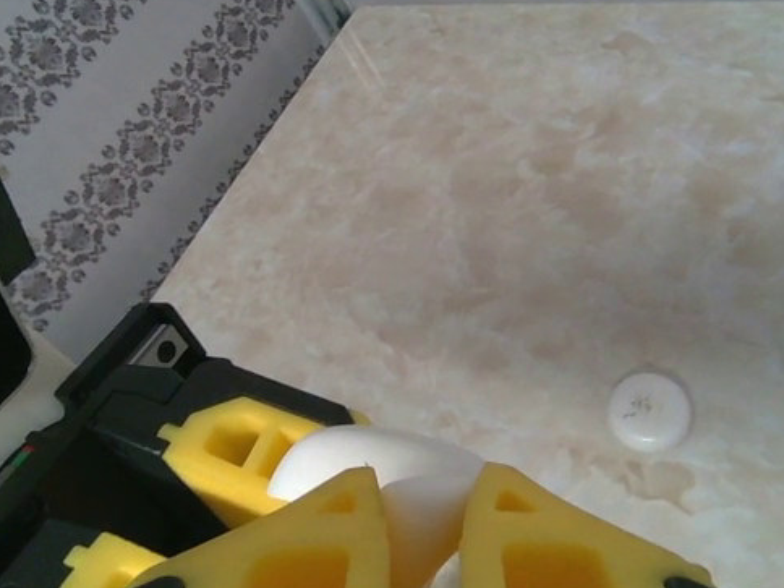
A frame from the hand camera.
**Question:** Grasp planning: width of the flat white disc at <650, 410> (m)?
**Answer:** I'd put it at 0.049 meters.

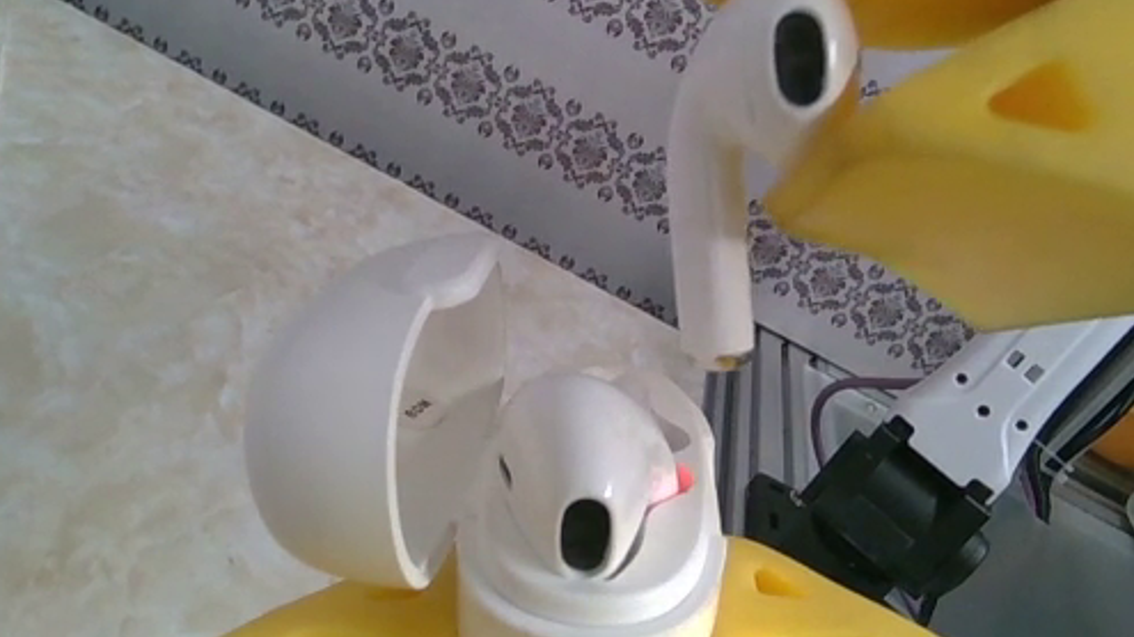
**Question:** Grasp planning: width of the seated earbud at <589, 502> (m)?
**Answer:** I'd put it at 0.014 meters.

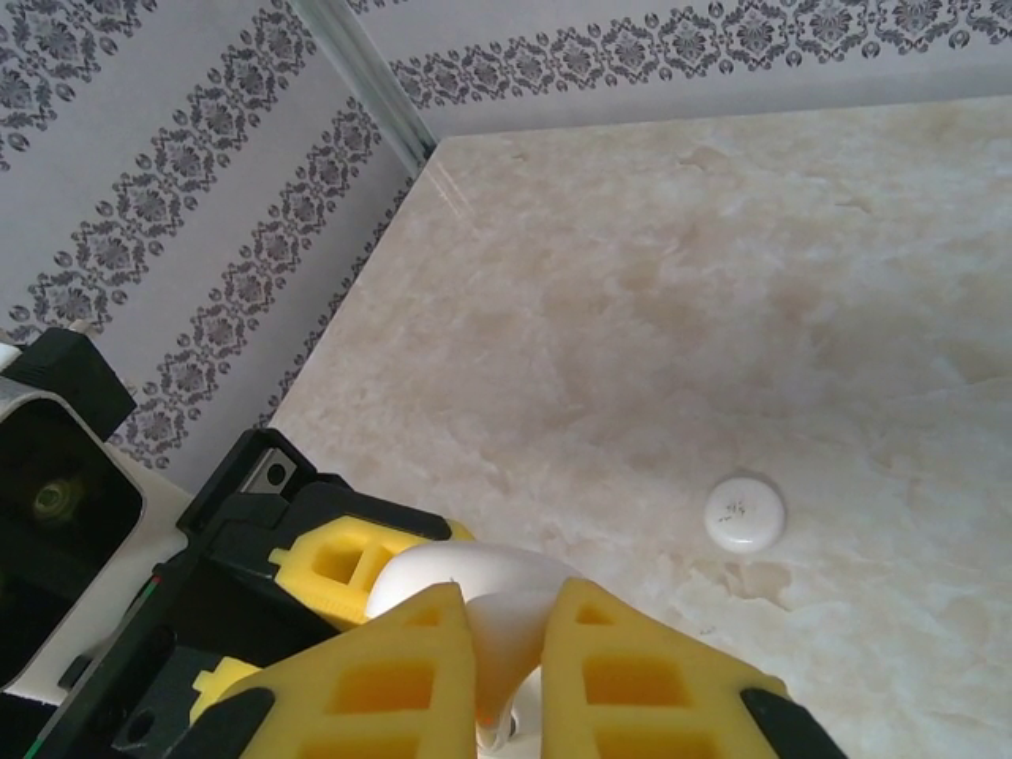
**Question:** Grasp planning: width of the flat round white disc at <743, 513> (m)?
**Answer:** I'd put it at 0.049 meters.

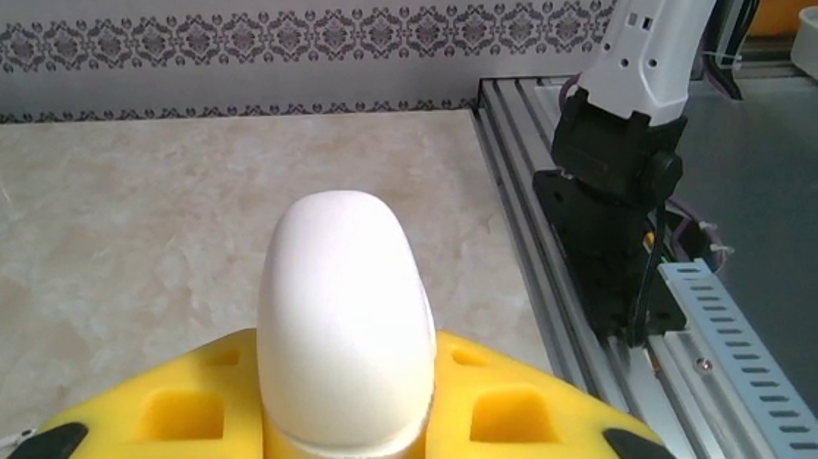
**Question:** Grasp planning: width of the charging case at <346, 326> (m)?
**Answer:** I'd put it at 0.020 meters.

